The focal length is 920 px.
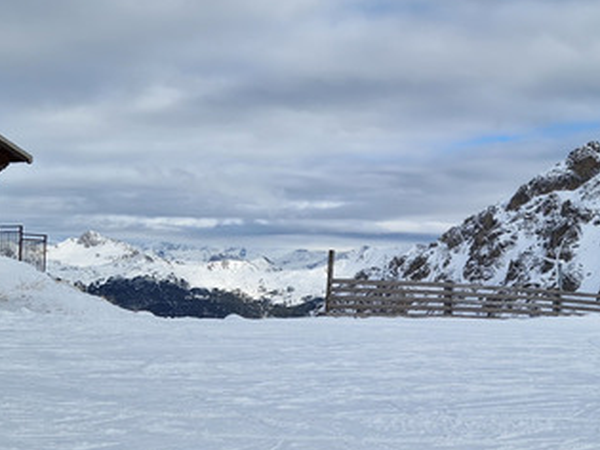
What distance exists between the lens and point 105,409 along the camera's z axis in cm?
1112

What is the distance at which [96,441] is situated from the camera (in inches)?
377

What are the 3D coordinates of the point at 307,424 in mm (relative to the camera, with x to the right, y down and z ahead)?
(120, 2207, 10543)

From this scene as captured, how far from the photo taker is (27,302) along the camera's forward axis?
22876 mm

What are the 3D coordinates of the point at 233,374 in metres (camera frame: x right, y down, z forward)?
(-0.91, 2.16, 13.93)

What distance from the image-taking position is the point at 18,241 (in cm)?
2981

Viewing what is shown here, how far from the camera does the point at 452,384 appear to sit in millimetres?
13519

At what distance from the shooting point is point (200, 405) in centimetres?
1153

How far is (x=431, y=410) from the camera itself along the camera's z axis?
11.4 metres

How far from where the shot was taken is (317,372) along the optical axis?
14.4 meters

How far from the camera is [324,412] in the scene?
11.2 m

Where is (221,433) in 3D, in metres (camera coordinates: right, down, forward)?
(-0.77, 2.16, 10.04)
